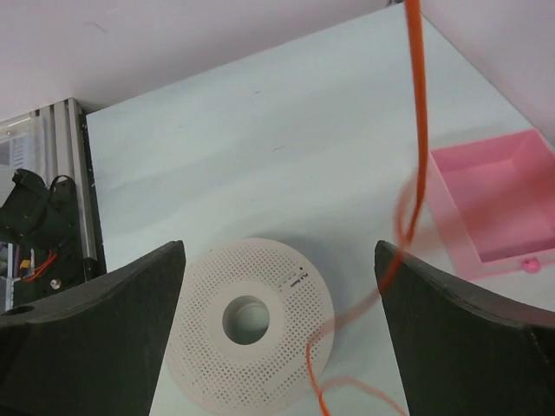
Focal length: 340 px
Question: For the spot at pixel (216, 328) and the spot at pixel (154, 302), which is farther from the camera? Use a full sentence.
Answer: Of the spot at pixel (216, 328) and the spot at pixel (154, 302), the more distant from the viewpoint is the spot at pixel (216, 328).

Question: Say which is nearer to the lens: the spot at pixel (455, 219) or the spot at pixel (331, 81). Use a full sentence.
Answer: Comparing how far the spot at pixel (455, 219) and the spot at pixel (331, 81) are from the camera, the nearer is the spot at pixel (455, 219).

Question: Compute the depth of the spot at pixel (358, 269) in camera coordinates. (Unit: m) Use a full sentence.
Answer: The camera is separated from the spot at pixel (358, 269) by 0.461 m.

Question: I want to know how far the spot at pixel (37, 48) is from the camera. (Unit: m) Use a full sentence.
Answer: Relative to the camera, the spot at pixel (37, 48) sits at a depth of 0.588 m.

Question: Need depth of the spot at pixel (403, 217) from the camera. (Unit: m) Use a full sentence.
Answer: From the lens, the spot at pixel (403, 217) is about 0.488 m away.

